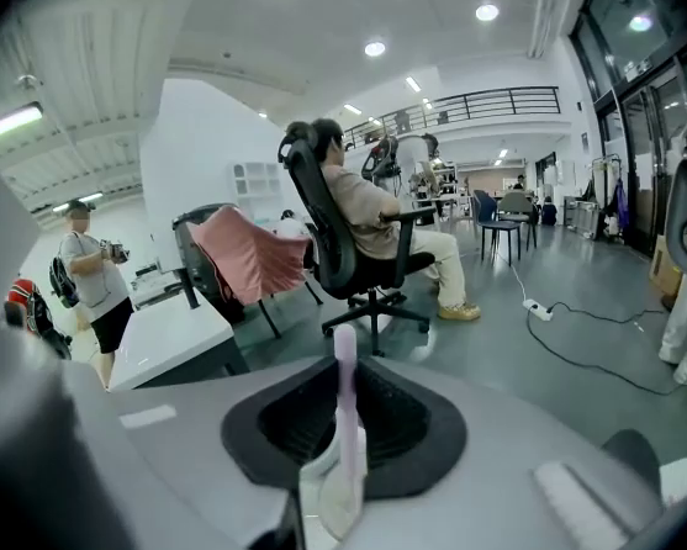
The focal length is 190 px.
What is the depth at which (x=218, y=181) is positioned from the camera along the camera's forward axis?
2522 millimetres

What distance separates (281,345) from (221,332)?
722 mm

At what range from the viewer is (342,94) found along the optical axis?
5013mm

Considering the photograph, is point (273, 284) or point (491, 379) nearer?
point (491, 379)

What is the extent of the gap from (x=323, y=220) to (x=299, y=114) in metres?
8.54

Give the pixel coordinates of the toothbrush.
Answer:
(348, 418)

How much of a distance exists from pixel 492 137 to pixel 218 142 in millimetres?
6199

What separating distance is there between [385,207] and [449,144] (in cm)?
562.2

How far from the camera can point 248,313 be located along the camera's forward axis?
5.433ft

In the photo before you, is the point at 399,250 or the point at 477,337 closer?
the point at 399,250

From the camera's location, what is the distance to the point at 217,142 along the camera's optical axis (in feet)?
7.78

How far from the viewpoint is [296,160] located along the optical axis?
71.1cm

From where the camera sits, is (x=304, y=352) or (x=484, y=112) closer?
(x=304, y=352)

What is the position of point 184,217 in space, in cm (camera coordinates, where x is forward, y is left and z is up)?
(154.1, 164.2, 56.8)

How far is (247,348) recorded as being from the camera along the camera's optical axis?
1.17m

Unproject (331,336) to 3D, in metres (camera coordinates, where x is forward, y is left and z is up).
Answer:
(1.196, 0.081, -0.400)

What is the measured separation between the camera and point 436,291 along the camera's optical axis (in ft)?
4.91

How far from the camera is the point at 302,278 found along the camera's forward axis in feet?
4.96
